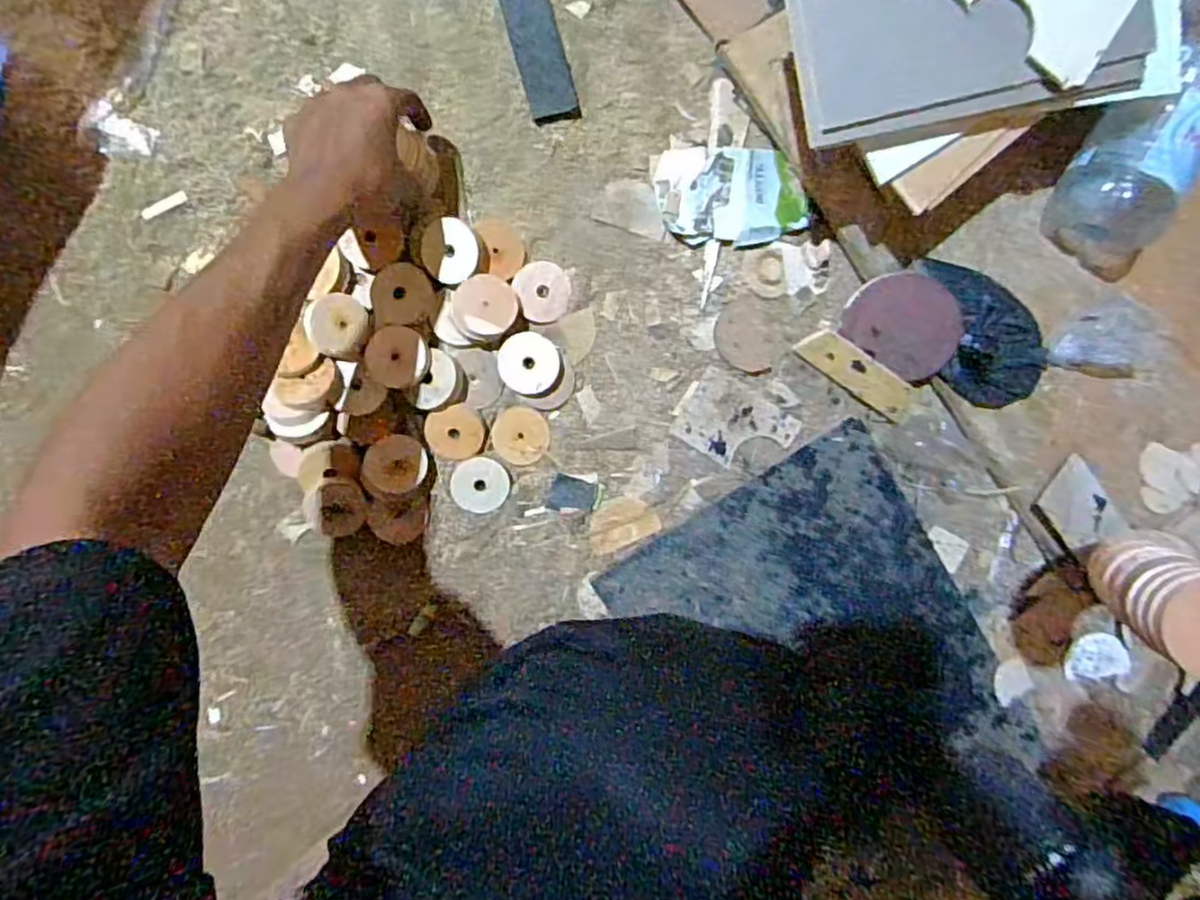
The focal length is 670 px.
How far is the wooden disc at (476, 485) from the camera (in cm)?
59.9
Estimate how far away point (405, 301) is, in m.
0.561
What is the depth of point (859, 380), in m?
0.608
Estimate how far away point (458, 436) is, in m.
0.583
